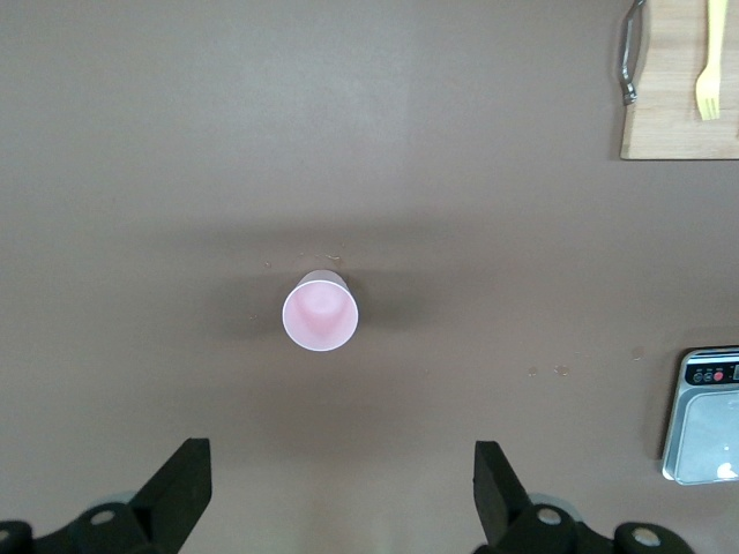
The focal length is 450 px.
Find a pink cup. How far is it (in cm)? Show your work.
Position in the image: (320, 313)
Edges: (285, 331), (352, 294)
Size in pixels = sqrt((352 - 285)**2 + (331 - 294)**2) = 77 px
Physical size ~ 8.0 cm
Distance from the camera = focal length * physical size / size in pixels = 450 * 8.0 / 77 = 46.8 cm
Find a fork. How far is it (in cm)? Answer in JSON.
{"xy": [710, 69], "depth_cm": 48.2}
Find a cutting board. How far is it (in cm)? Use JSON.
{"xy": [670, 115], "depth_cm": 49.9}
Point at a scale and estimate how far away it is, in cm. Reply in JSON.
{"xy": [704, 421], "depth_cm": 60.4}
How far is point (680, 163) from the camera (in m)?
0.53
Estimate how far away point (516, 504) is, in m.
0.11
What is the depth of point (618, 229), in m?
0.54
